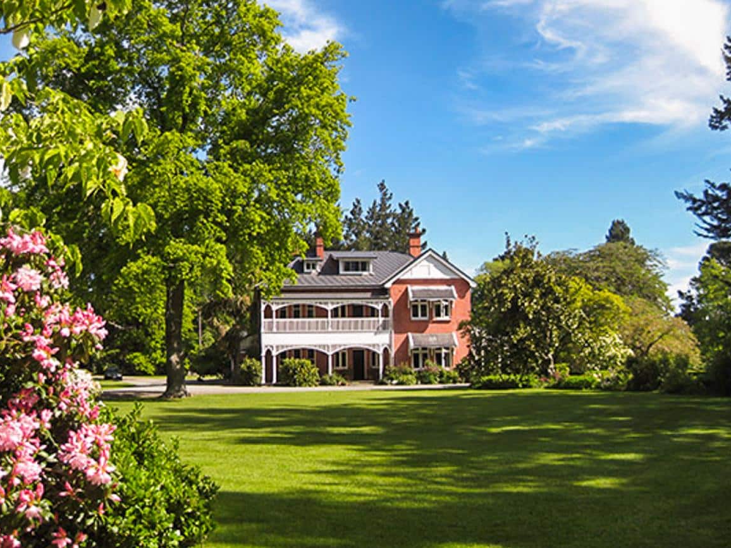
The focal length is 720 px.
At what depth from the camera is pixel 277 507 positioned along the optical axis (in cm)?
828

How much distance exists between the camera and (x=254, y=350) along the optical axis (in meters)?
52.7

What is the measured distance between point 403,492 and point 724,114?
67.5ft

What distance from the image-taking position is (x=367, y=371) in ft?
170

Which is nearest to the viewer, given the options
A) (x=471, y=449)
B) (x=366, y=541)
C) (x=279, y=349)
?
(x=366, y=541)

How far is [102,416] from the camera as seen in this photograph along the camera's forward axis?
5861 millimetres

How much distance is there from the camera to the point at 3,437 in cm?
412

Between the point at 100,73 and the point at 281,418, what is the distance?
1572cm

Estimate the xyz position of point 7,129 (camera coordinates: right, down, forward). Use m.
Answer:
(-2.26, -0.92, 4.60)

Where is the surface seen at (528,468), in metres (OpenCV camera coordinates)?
(2.49, 2.97, 10.90)

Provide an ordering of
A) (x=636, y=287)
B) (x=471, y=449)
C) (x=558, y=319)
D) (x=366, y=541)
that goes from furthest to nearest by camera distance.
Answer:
(x=636, y=287) > (x=558, y=319) > (x=471, y=449) > (x=366, y=541)

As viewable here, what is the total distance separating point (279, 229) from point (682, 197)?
579 inches

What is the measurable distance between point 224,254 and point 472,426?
12427 mm

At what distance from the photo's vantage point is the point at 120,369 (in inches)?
2650

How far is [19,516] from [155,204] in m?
21.8

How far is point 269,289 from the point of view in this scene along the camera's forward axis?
30.7 m

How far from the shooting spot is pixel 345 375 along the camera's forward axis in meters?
50.5

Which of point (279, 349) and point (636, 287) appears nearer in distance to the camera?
point (279, 349)

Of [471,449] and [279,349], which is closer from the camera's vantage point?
[471,449]

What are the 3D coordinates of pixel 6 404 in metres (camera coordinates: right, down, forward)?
(-2.33, 0.85, 4.71)

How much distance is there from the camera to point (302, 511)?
8.05m

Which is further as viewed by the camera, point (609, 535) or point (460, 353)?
point (460, 353)

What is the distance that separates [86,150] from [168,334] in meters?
26.9
